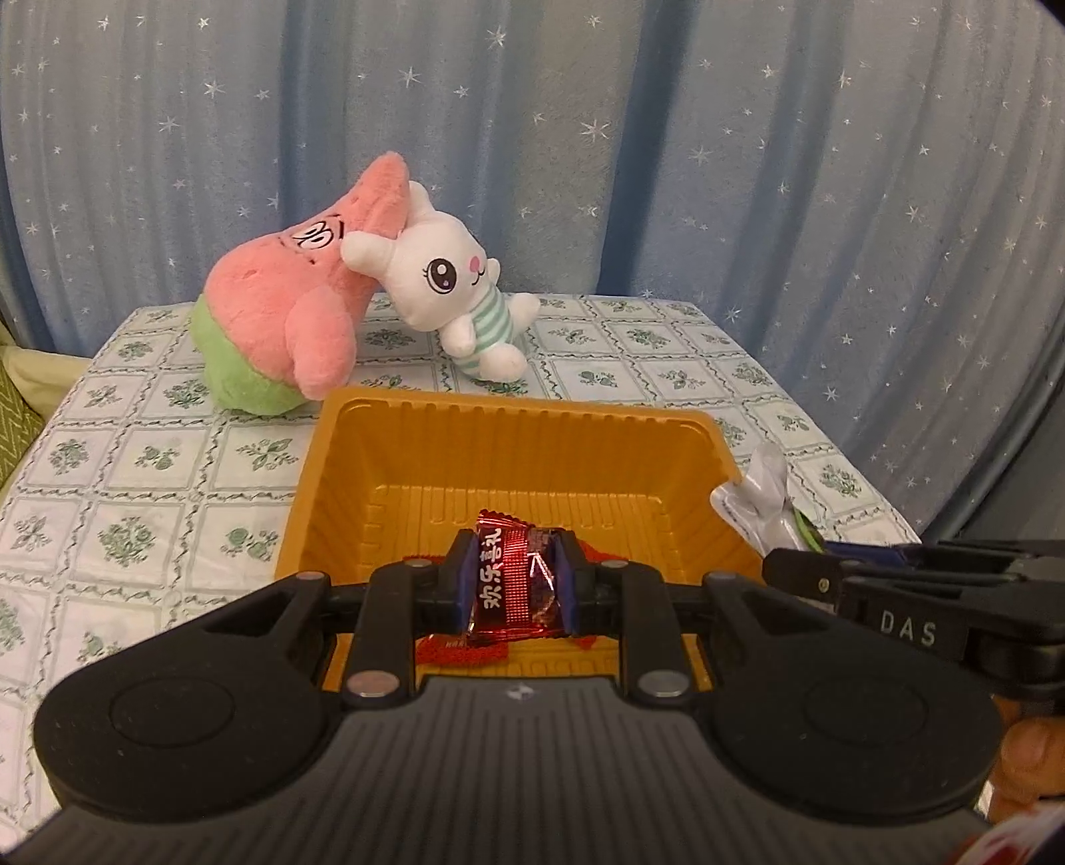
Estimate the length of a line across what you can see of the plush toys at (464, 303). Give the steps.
Actual span: about 15.7 cm
Edges: (396, 236), (527, 364)
Span in pixels = sqrt((527 - 396)^2 + (364 - 236)^2) = 183 px
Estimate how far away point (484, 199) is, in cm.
64.7
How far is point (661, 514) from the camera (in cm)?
35.3
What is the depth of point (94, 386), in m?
0.368
